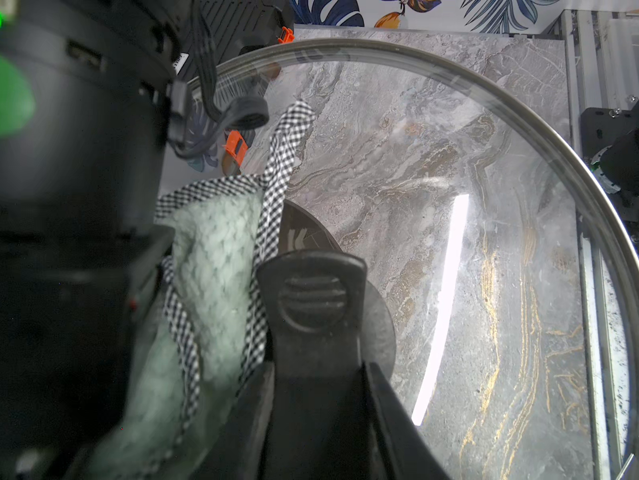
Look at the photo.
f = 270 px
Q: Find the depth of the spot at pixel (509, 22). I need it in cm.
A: 47.0 centimetres
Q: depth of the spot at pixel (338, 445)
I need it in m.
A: 0.077 metres
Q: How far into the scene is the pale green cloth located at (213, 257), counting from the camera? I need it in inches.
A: 3.5 inches
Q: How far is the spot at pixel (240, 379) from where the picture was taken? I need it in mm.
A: 90 millimetres
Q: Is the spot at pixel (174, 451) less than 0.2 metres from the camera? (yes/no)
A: yes
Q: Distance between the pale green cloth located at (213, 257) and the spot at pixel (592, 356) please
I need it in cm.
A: 42.1 centimetres
